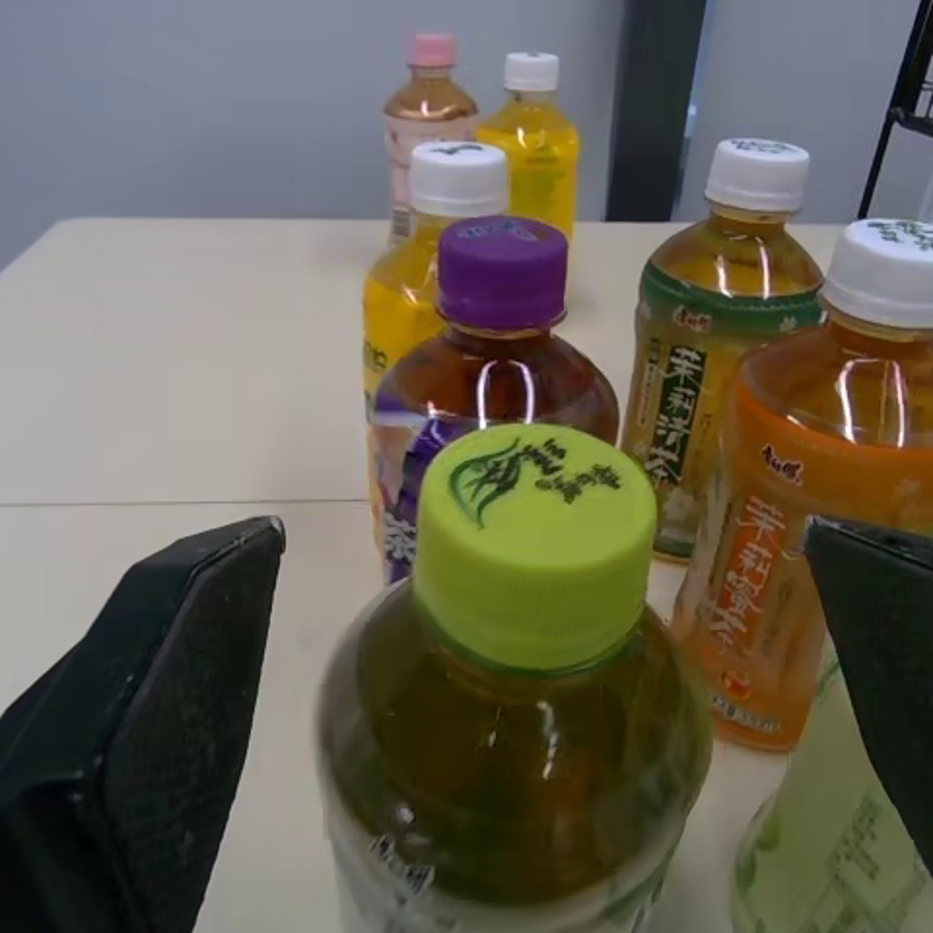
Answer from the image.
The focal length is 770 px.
### how wide would u say the lime cap near (537,514) is
roughly 28 mm

### Next: the lime cap near (537,514) or the pink-capped bottle near (428,111), which is closer to the camera?
the lime cap

